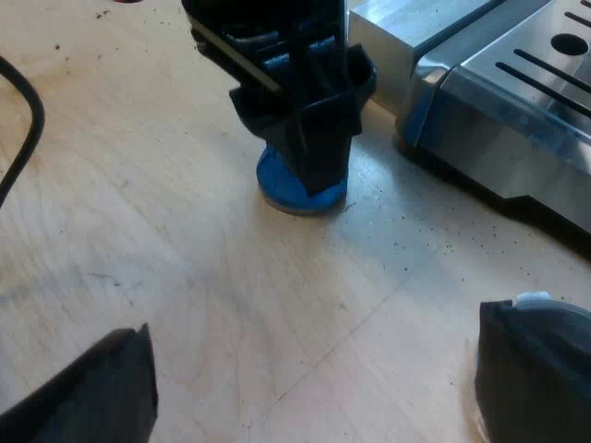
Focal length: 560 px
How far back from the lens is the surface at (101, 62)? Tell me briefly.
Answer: The surface at (101, 62) lies at roughly 15.4 inches from the camera.
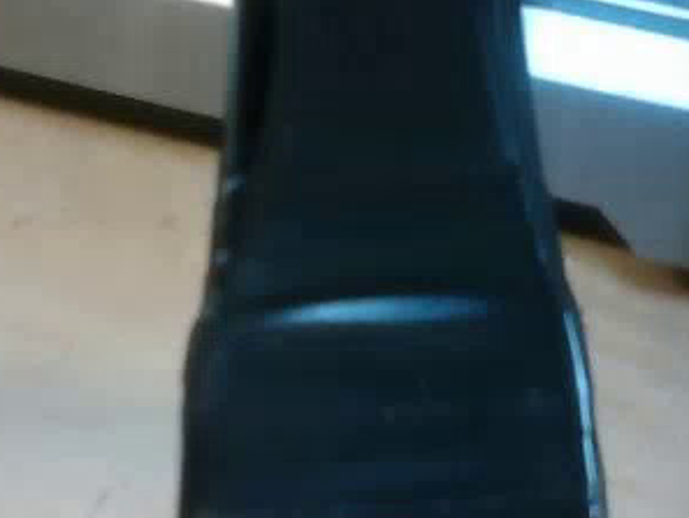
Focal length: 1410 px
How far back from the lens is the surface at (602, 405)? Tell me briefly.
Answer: The surface at (602, 405) lies at roughly 10.4 inches from the camera.
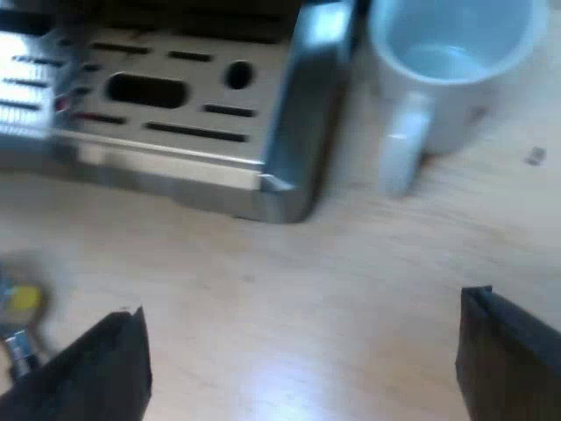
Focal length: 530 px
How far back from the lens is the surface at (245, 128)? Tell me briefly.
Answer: The surface at (245, 128) lies at roughly 12.5 inches from the camera.
